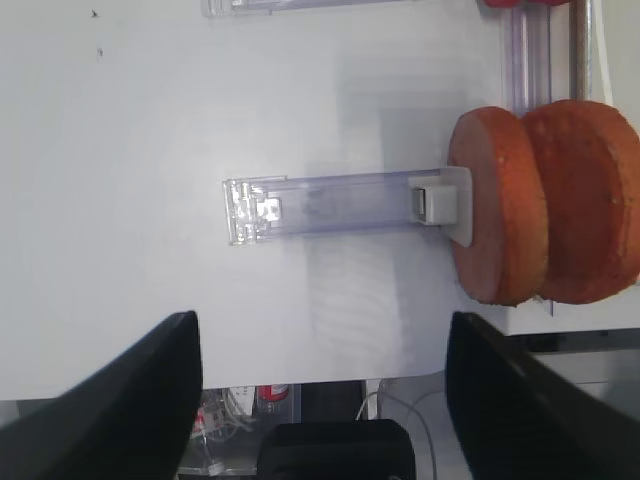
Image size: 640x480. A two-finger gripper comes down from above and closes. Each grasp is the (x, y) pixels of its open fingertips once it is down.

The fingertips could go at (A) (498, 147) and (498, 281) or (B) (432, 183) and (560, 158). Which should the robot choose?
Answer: B

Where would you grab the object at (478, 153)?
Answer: [[432, 234], [565, 197]]

